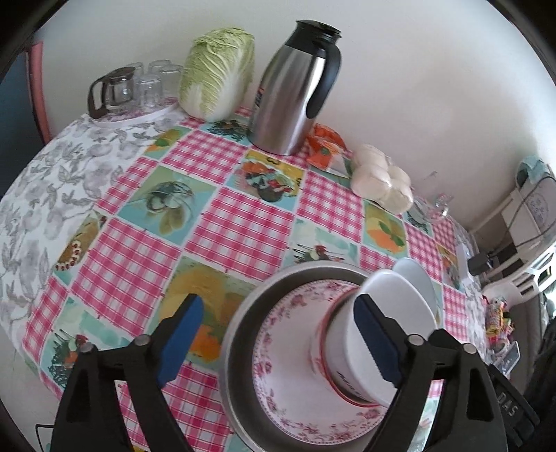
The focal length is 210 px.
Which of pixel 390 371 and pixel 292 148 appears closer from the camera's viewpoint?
pixel 390 371

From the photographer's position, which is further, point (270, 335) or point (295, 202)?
point (295, 202)

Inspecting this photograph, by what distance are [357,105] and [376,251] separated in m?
0.365

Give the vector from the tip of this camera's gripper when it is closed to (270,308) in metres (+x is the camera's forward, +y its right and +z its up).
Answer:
(0.060, -0.006, -0.030)

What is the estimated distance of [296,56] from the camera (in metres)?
0.249

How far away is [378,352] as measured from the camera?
8.0 centimetres

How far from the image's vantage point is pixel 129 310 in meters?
0.189

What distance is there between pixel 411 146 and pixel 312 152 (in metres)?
0.316

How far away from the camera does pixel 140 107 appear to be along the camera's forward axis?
0.339 m

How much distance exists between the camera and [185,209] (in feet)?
0.913

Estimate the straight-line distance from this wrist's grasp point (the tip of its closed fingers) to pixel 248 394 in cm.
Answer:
9.8

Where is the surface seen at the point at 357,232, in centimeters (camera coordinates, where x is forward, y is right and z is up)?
(35.2, 13.9, 1.2)

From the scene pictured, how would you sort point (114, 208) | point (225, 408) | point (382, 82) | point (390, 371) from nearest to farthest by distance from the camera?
point (390, 371)
point (225, 408)
point (114, 208)
point (382, 82)

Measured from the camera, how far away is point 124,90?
1.020 ft

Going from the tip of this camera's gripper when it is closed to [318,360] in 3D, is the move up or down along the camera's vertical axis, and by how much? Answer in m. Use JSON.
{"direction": "down", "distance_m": 0.060}

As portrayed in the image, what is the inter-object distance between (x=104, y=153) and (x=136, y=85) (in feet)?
0.595

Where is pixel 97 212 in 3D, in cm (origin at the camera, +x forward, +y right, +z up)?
(22.7, -26.0, 3.8)

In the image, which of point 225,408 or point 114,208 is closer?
point 225,408

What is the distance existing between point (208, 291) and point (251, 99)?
1.594ft

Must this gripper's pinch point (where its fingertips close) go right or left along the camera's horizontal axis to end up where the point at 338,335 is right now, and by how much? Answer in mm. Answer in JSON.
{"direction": "right", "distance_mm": 42}

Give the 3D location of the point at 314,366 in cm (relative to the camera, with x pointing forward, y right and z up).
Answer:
(15.8, 3.2, -11.0)

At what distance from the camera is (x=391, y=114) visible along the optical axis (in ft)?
1.371

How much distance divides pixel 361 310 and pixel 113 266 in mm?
267

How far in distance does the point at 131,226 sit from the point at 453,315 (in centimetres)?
61.9

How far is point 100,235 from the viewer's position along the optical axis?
0.707ft

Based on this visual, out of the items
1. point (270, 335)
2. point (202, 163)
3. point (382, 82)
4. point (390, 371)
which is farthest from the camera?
point (382, 82)

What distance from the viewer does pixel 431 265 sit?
37.3cm
